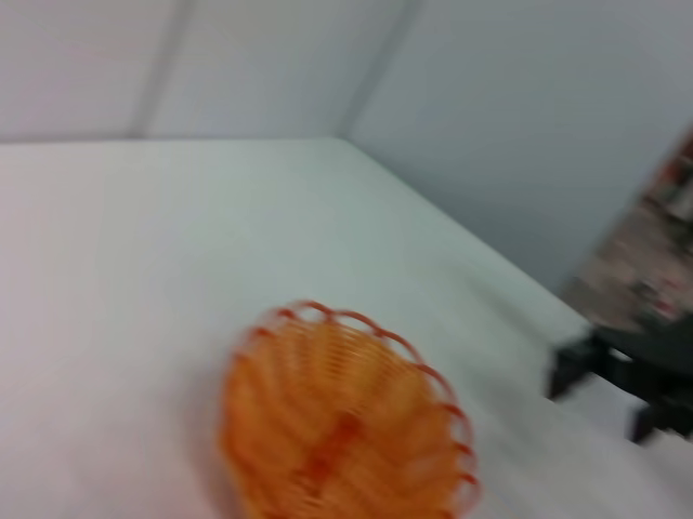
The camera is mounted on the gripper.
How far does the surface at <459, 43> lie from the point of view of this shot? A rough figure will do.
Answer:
Its depth is about 83 cm.
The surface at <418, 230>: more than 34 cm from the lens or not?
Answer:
yes
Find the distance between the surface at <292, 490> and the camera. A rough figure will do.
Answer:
It's 32 cm away.
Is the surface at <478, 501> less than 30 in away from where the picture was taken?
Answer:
yes
